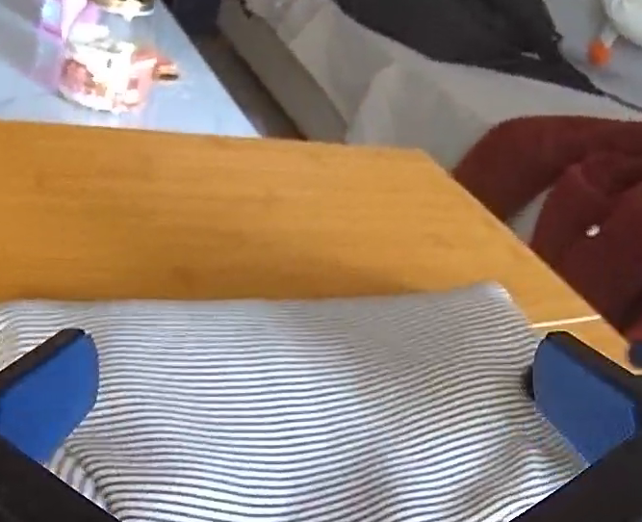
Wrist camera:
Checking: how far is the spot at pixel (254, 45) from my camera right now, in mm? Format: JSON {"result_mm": 2200}
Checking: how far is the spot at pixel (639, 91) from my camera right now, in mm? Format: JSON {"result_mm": 1562}
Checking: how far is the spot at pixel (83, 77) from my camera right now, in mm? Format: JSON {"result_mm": 814}
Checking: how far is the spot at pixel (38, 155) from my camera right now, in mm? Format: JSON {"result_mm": 478}
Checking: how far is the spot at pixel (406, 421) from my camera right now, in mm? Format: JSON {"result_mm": 310}
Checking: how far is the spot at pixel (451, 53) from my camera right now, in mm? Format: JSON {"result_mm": 1493}
